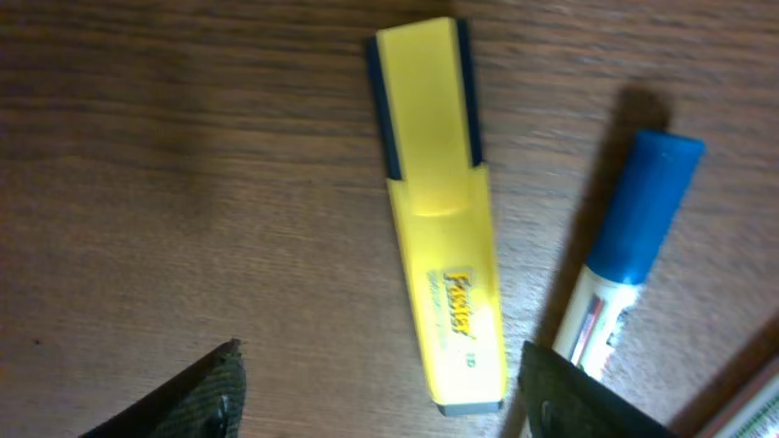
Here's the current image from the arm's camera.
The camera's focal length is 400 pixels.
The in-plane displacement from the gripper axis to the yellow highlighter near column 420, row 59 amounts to 0.7cm right and 6.7cm up.
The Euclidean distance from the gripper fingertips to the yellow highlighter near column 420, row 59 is 7.0cm.
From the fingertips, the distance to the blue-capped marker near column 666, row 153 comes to 8.2cm.
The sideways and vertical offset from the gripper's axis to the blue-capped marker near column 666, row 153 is 6.6cm right and 4.7cm up.
